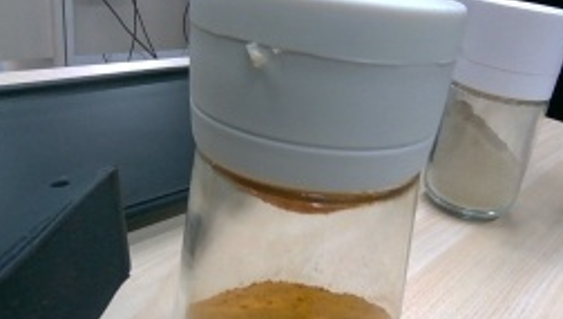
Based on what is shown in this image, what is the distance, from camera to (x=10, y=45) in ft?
5.067

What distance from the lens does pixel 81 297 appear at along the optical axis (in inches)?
3.17

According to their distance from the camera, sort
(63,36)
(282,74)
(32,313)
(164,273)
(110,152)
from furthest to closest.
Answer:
(63,36) → (110,152) → (164,273) → (282,74) → (32,313)

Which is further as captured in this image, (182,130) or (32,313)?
(182,130)

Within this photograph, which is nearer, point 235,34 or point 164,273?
point 235,34

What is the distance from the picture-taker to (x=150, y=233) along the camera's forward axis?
24.1cm

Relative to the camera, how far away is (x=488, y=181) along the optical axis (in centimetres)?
26.5

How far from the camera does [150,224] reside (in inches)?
9.80

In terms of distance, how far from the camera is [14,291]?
0.065 meters

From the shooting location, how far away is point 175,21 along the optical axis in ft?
6.016

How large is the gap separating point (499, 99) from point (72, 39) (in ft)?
5.423

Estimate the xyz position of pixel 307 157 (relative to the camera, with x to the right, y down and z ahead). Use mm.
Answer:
(5, 0, 95)

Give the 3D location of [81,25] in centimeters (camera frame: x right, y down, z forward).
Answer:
(-65.9, -44.5, 164.0)

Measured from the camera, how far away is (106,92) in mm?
394

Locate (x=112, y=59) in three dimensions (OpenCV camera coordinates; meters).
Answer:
(-0.594, -0.358, 1.755)

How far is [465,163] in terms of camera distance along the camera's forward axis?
26.1 cm

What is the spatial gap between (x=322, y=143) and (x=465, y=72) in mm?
176

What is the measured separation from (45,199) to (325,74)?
0.167 ft

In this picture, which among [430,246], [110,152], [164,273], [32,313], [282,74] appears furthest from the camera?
[110,152]

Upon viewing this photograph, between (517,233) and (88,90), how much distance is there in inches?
12.91

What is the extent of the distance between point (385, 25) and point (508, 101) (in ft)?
0.605

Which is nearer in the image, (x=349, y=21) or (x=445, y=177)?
(x=349, y=21)
